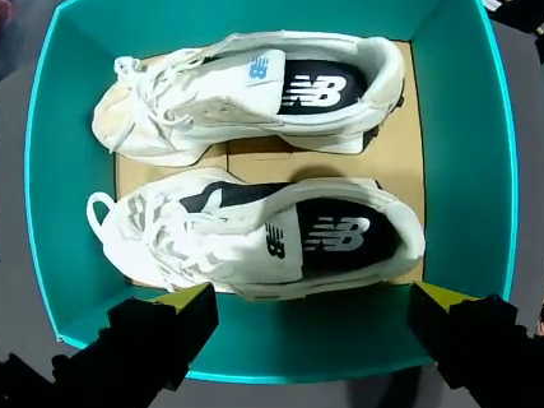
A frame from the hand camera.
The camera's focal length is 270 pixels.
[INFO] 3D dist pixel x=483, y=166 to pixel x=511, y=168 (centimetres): 3
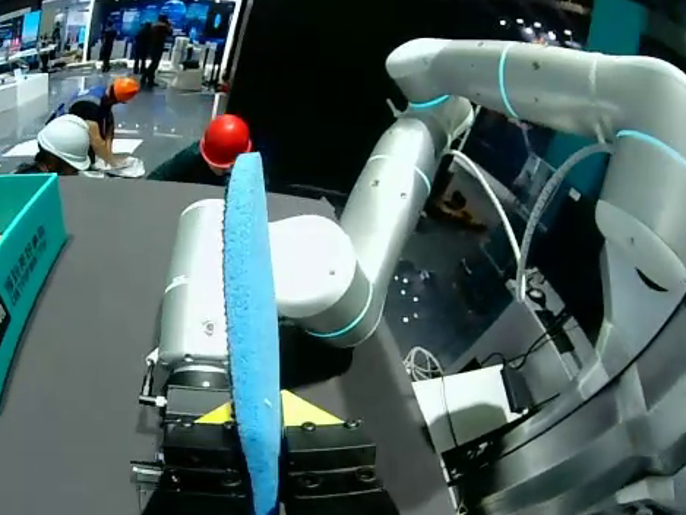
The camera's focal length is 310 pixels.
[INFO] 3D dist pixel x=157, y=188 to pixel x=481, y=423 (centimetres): 108
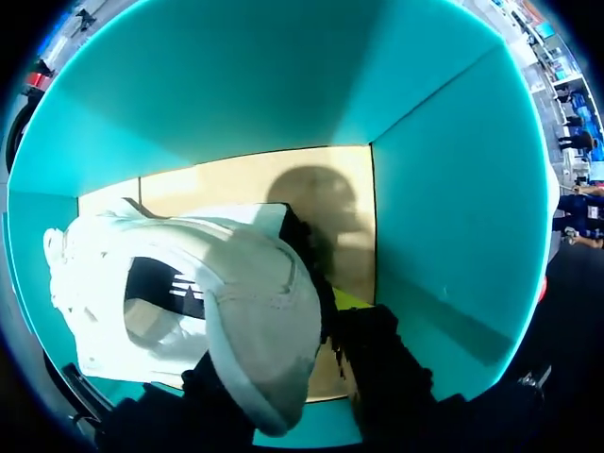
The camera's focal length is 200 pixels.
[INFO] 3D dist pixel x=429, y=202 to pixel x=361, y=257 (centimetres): 8
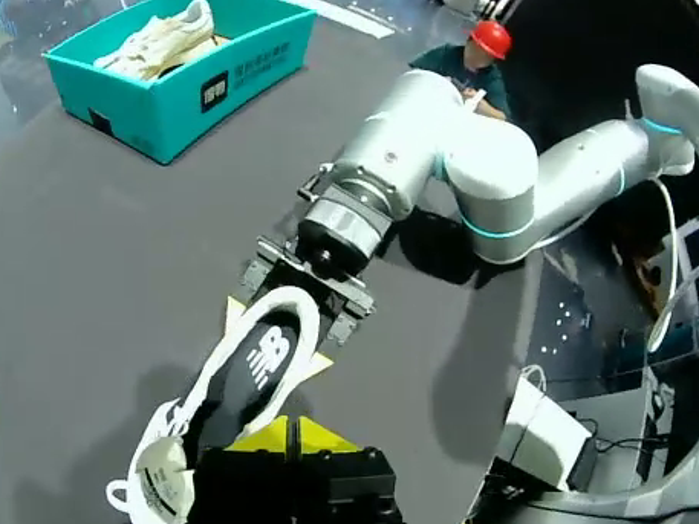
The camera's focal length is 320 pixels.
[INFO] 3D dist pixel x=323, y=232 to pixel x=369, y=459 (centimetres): 19
